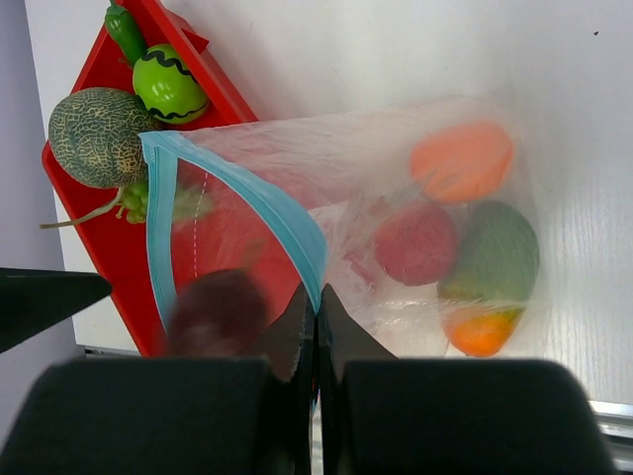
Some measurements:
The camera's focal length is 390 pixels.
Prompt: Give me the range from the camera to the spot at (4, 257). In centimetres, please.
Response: Somewhere near 63.7 cm.

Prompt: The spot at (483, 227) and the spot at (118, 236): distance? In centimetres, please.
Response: That's roughly 46.1 cm.

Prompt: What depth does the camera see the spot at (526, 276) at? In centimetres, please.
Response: The depth is 30.6 cm.

